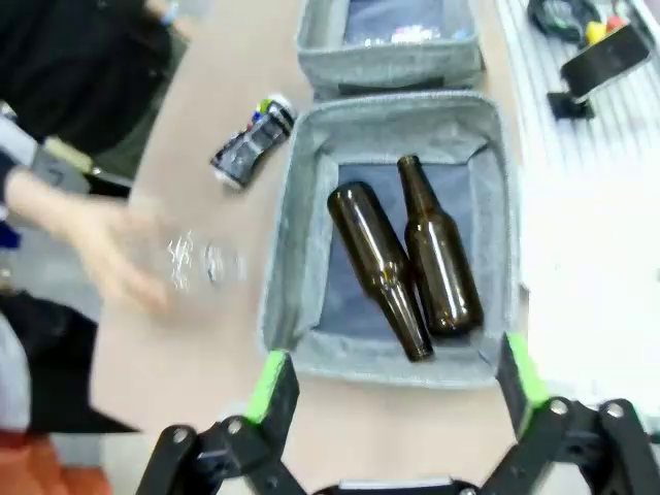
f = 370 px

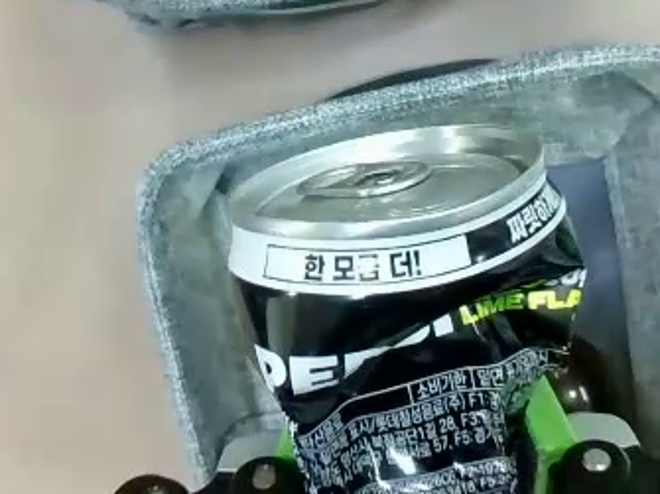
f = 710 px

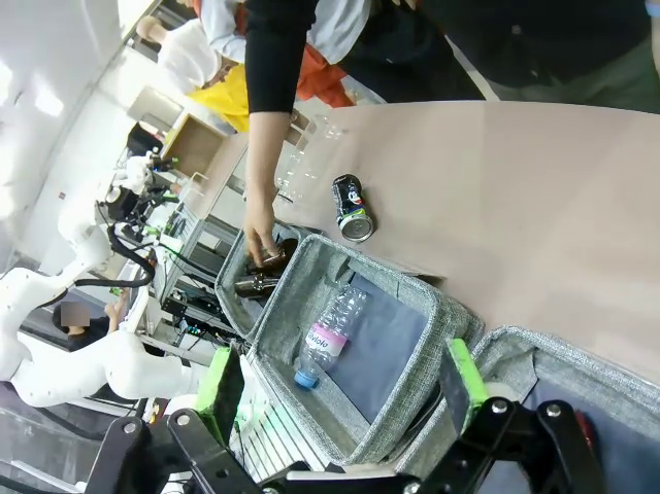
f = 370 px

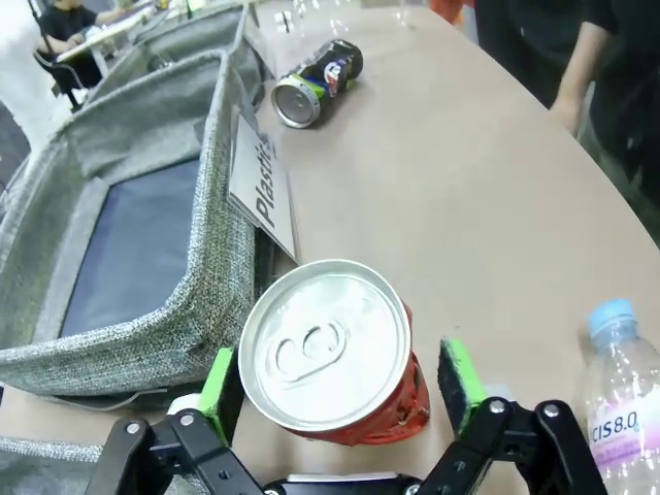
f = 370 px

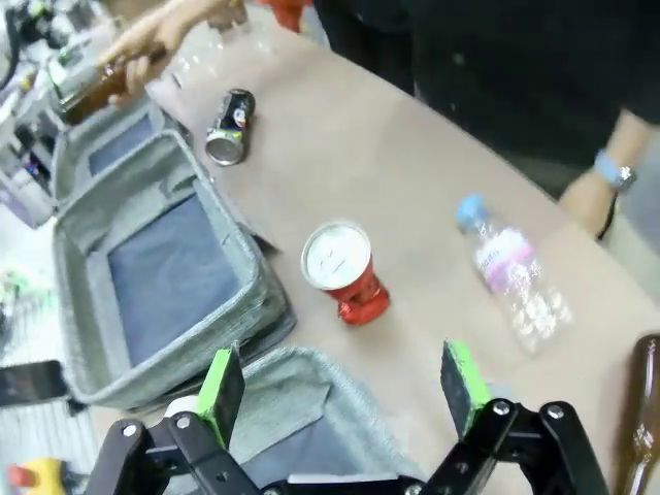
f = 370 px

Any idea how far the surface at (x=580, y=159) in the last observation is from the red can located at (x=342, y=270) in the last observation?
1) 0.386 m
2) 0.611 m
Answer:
1
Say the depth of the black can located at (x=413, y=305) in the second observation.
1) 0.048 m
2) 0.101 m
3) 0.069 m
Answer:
2
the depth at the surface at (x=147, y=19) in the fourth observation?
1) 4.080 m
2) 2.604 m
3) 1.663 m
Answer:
3
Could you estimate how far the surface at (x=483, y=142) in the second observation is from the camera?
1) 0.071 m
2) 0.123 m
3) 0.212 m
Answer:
2
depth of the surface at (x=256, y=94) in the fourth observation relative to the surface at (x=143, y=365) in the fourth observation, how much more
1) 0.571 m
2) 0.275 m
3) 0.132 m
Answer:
2
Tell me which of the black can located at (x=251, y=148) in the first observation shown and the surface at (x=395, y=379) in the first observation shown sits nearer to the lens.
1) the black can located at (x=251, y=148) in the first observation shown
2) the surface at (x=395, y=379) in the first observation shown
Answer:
2
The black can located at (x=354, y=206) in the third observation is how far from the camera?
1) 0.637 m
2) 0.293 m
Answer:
1
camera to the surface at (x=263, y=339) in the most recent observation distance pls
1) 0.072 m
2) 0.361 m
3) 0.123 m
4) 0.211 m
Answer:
2
